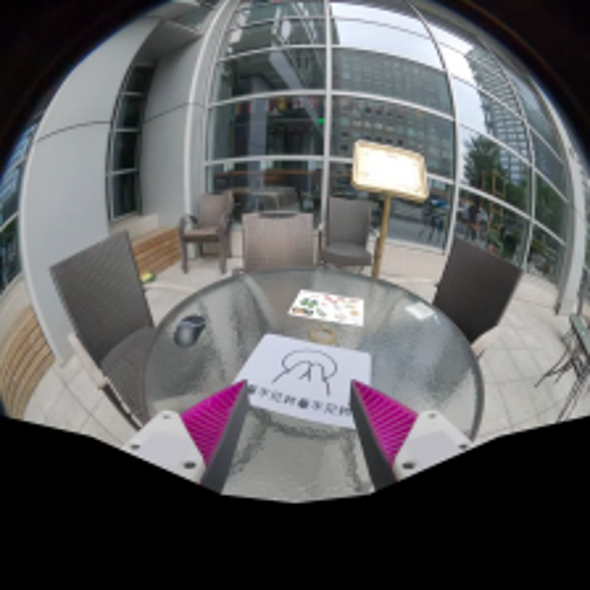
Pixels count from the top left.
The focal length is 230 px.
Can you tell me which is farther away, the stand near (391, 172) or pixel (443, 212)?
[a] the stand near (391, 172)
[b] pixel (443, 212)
b
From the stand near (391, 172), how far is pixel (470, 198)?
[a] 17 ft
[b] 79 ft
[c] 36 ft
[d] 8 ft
d
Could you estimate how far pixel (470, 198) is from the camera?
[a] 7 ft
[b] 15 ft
a
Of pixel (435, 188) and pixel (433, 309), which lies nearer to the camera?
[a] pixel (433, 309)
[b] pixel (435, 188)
a
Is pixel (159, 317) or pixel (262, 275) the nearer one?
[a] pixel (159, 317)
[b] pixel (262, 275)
b
